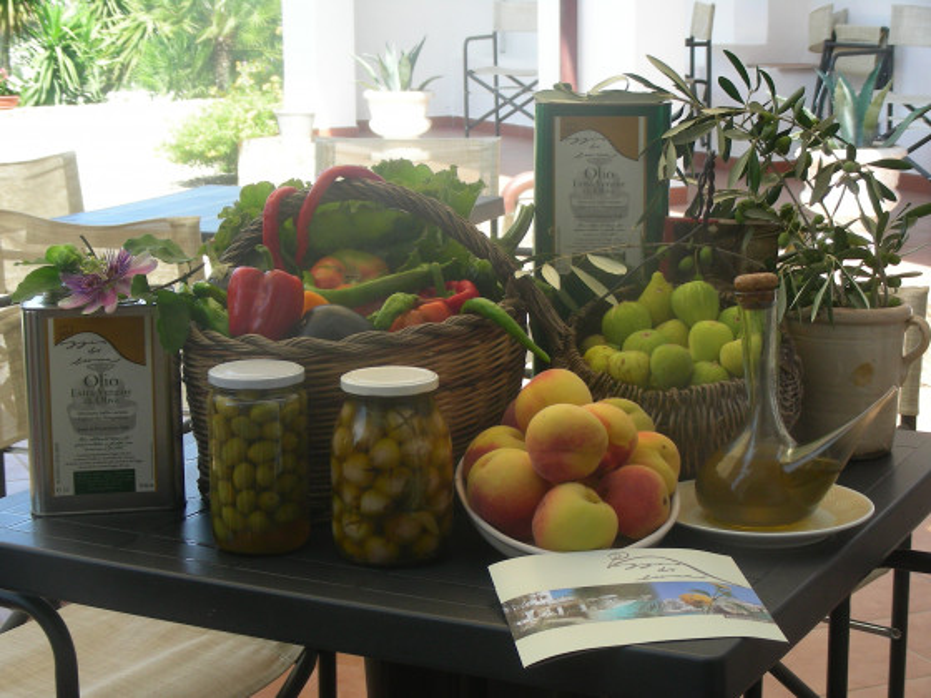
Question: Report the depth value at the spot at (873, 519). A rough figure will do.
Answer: around 1.8 m

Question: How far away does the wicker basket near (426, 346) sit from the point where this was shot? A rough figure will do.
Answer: around 1.8 m

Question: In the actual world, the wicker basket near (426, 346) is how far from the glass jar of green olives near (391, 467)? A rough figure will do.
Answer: around 0.2 m

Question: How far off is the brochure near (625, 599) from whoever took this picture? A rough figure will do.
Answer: around 1.6 m

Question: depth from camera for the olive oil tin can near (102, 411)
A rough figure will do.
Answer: around 1.8 m

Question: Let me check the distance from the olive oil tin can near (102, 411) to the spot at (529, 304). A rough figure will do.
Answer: around 0.5 m

